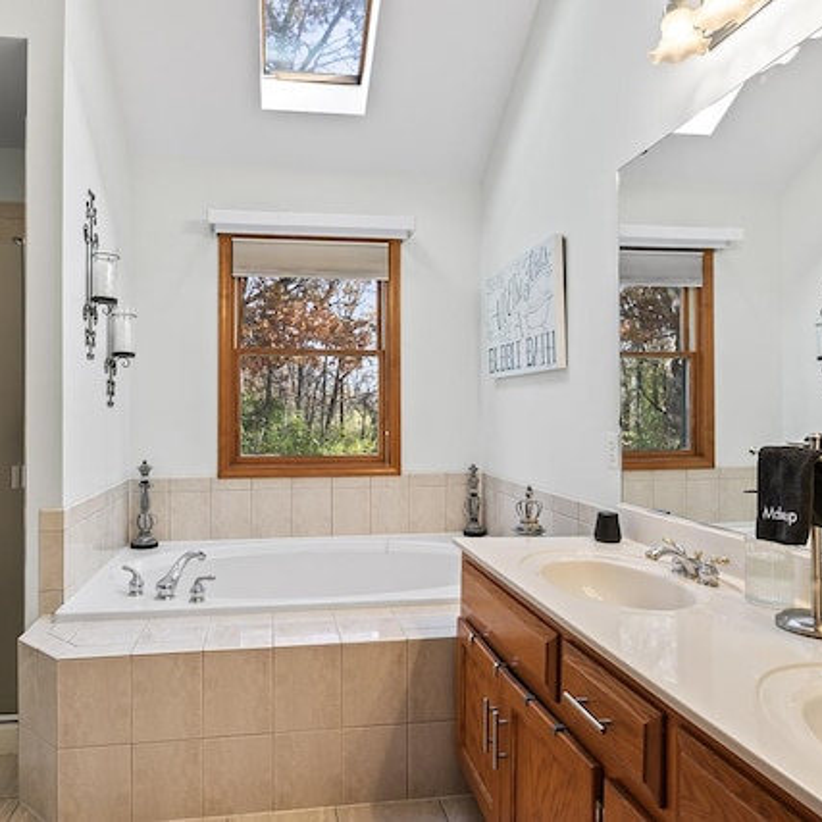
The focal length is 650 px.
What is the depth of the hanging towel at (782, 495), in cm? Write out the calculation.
Opposite edges: (788, 445), (781, 545)
Physical size ~ 17.2 cm
Size in pixels = sqrt((788 - 781)**2 + (545 - 445)**2) = 100 px
Depth = focal length * physical size / size in pixels = 650 * 17.2 / 100 = 111.8 cm
